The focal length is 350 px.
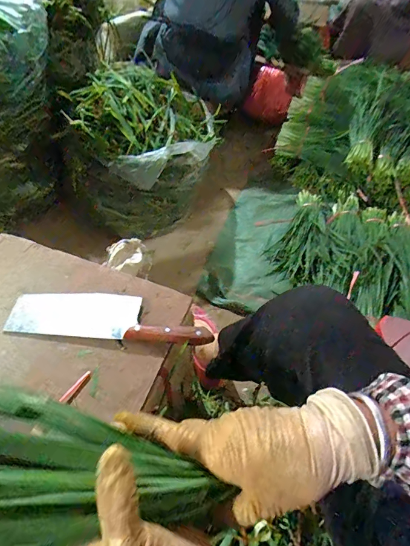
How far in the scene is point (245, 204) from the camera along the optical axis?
134.5 cm

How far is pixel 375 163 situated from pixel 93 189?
1.055 meters

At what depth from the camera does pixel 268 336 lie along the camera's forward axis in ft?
1.730

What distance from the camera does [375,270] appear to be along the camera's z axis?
3.311 feet

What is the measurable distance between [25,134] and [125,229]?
37.7 cm

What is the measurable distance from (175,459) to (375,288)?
902 millimetres

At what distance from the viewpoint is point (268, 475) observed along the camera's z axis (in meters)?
0.244

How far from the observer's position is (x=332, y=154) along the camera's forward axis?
4.660 ft

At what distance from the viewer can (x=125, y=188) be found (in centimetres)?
105.8

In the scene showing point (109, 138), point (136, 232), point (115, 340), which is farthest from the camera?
point (136, 232)

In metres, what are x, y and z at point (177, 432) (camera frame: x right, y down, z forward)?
(-0.021, 0.122, 0.271)

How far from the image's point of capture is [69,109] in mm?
1000

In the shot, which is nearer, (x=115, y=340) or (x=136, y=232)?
(x=115, y=340)

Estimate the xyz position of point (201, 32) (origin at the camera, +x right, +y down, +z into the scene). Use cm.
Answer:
(-1.4, -85.5, 125.9)

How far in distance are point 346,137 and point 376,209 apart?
0.319 m

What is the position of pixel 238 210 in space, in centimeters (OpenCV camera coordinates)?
(12.4, -23.1, 130.9)

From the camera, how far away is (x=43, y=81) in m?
0.952

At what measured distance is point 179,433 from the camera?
10.67 inches

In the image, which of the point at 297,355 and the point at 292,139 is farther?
the point at 292,139

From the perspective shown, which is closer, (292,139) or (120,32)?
(120,32)

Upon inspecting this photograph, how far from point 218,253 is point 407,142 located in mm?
1065

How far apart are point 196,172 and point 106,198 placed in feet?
0.943

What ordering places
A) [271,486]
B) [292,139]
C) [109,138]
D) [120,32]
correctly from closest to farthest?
[271,486] → [109,138] → [120,32] → [292,139]
